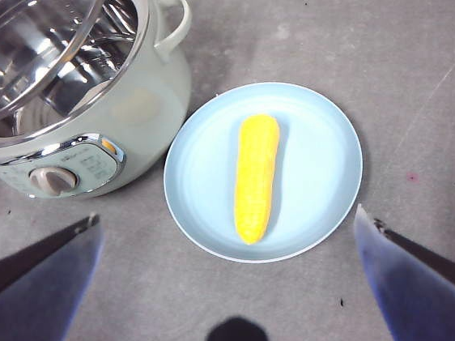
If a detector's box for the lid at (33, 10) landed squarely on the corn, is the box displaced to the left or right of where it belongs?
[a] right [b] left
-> a
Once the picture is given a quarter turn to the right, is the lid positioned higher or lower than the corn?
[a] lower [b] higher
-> b
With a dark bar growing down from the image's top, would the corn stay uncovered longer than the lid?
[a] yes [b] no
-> a
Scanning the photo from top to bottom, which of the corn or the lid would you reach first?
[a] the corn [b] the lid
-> b
